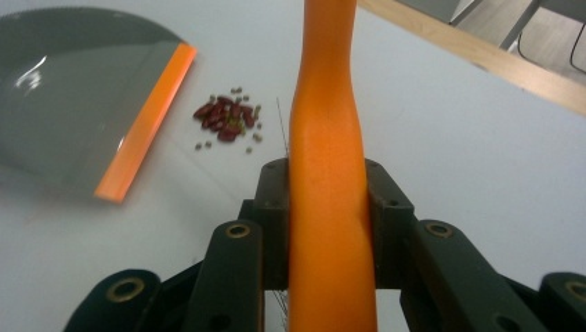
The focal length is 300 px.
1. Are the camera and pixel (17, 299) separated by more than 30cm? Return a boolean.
false
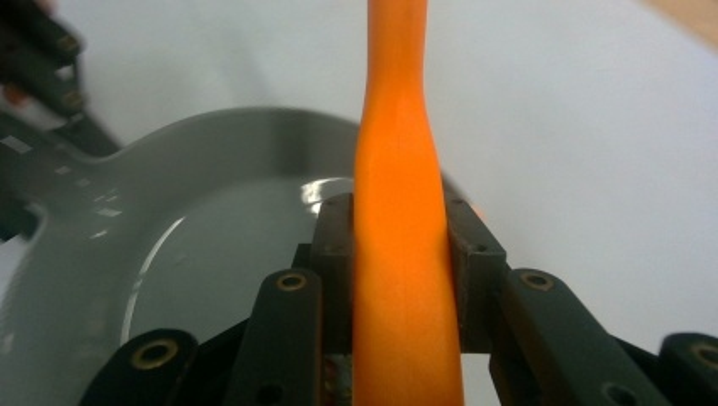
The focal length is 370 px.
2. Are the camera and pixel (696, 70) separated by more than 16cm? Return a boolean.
true
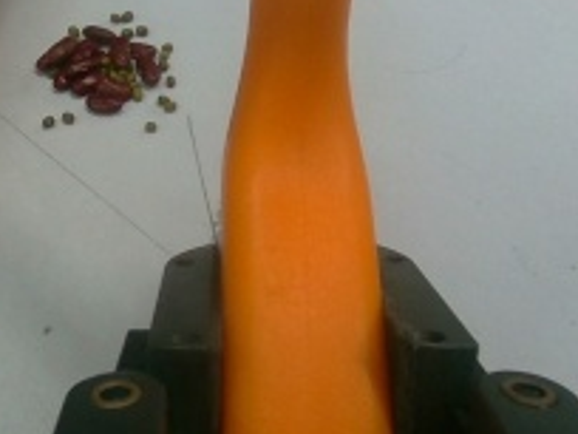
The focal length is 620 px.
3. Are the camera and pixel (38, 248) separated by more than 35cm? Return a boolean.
false
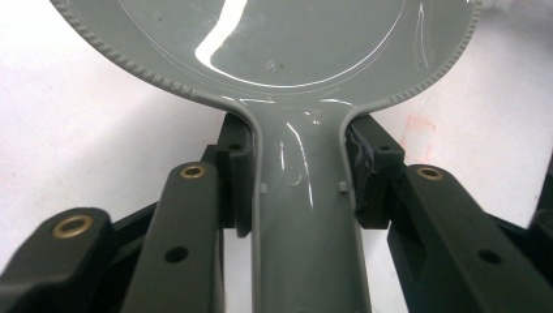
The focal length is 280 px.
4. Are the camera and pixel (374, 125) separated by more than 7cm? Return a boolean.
true
